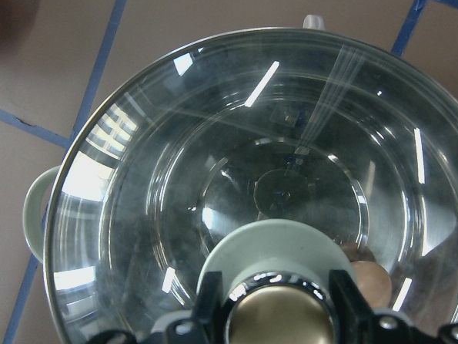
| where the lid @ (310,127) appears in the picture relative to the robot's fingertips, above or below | above |
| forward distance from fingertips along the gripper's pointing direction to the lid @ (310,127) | 4 in |
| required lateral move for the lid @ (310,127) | right |
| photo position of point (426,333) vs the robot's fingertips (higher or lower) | lower |
